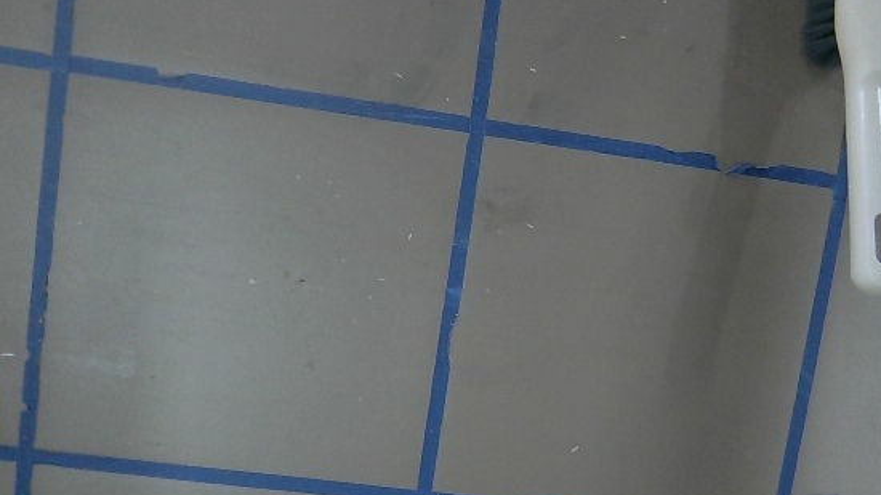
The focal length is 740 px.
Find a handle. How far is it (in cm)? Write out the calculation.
Position in the image: (873, 217)
Edges: (867, 76), (877, 292)
Apparent span = √((877 - 867)² + (292 - 76)²) = 216 px
Physical span ≈ 12.0 cm
Depth = focal length × physical span / apparent span = 740 × 12.0 / 216 = 41.1 cm
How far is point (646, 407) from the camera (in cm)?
48.3
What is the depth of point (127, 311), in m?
0.449
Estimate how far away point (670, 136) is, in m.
0.464
